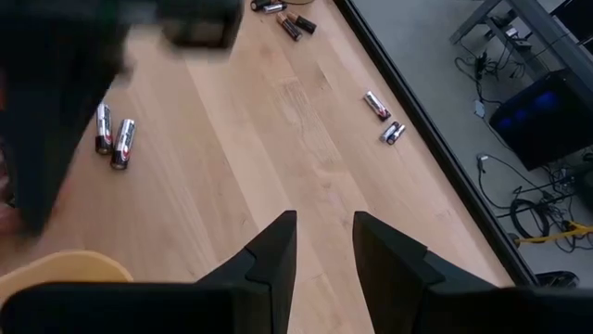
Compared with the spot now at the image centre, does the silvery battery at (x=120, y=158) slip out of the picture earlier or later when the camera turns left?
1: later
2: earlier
1: later
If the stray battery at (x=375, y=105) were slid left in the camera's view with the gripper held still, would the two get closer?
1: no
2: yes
2: yes
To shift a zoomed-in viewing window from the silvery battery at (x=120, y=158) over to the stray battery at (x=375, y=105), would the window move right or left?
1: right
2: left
1: right
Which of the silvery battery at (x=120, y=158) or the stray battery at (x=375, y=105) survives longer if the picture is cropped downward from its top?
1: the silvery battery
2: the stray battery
1: the silvery battery
